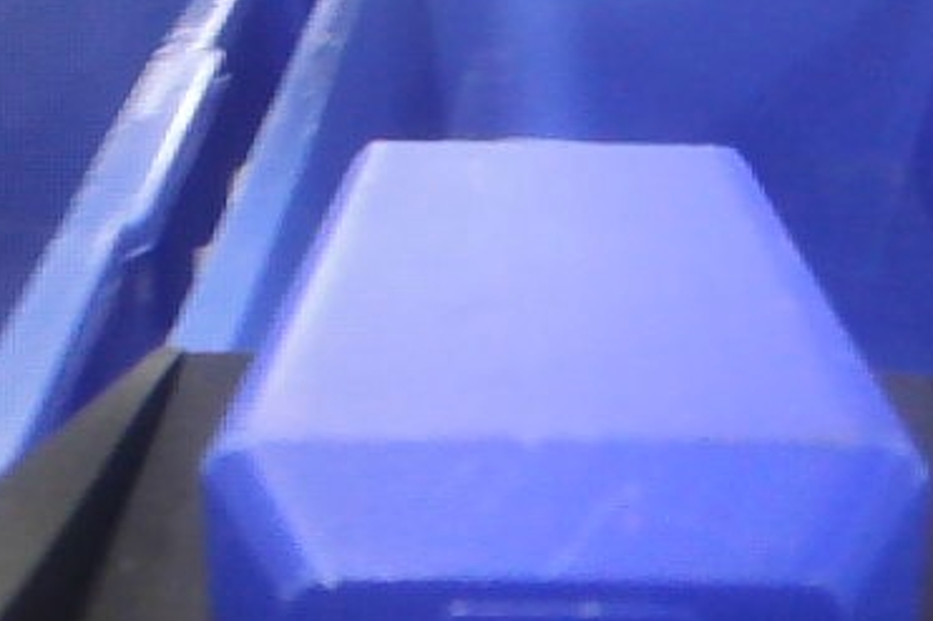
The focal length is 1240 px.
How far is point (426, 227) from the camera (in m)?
0.107
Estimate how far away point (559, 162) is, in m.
0.120
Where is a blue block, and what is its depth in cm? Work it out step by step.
Pixel: (567, 496)
Opposite edges: (207, 489), (924, 489)
Span in the image = 924 - 207 = 717 px
Physical span ≈ 4.3 cm
Depth = focal length · physical span / span in the image = 1240 · 4.3 / 717 = 7.4 cm
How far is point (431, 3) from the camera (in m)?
0.716
